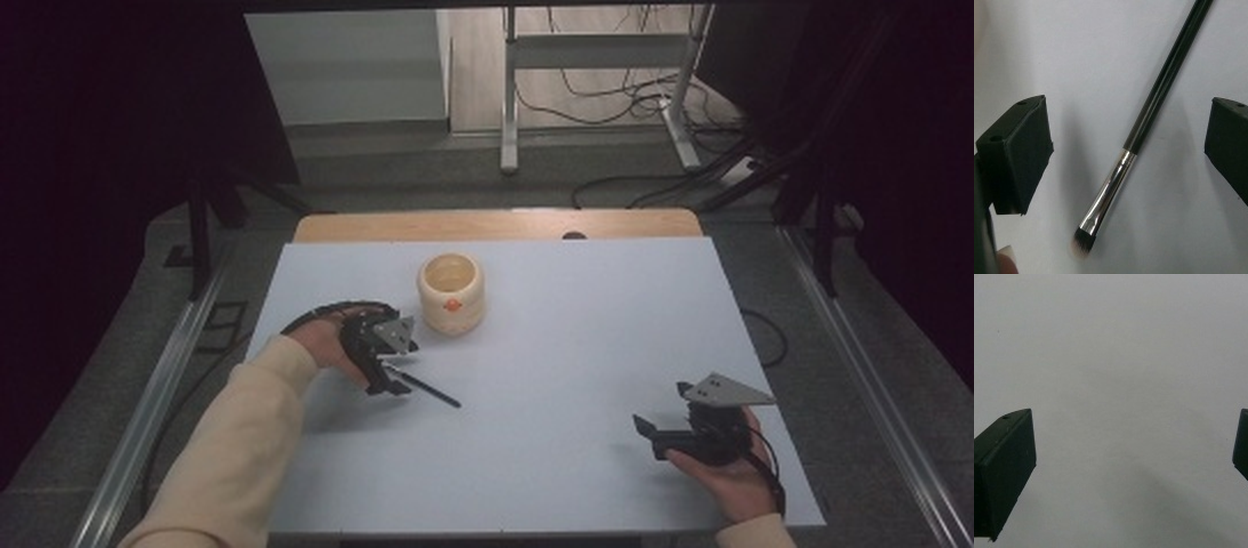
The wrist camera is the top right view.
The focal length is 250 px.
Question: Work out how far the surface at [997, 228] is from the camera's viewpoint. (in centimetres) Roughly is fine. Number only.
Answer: 12

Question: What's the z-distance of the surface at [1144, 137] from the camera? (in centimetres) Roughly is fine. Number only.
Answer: 11

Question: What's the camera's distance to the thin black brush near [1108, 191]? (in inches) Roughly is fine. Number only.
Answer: 4

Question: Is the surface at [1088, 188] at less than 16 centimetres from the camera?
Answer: yes

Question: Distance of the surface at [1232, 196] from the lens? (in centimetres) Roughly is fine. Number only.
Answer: 11

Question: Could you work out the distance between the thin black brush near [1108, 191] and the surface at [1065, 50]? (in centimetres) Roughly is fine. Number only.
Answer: 7

